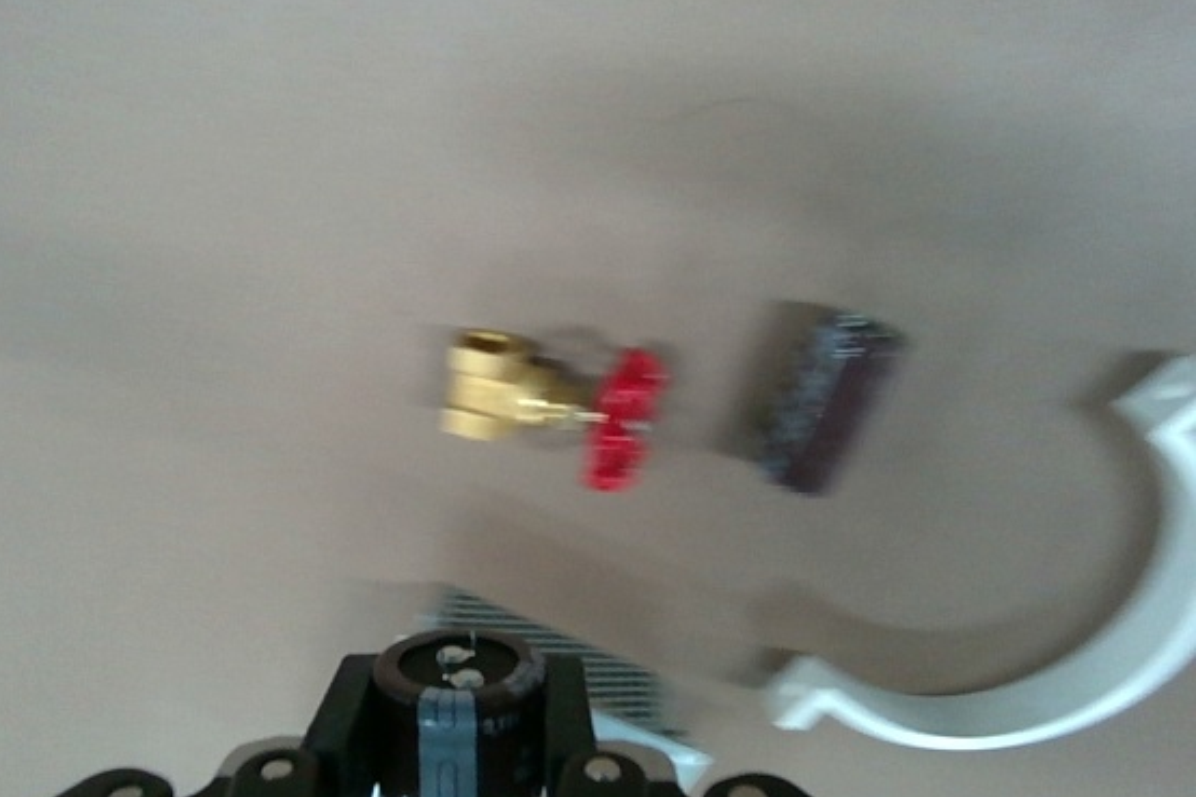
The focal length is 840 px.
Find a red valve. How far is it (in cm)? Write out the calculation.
Location: (627, 396)
Edge pixels: (604, 489), (642, 351)
Apparent size = √((642 − 604)² + (489 − 351)²) = 143 px
True size ≈ 4.8 cm
Depth = focal length × true size / apparent size = 840 × 4.8 / 143 = 28.2 cm
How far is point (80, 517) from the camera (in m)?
0.363
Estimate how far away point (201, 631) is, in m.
0.384
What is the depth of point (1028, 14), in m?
0.251
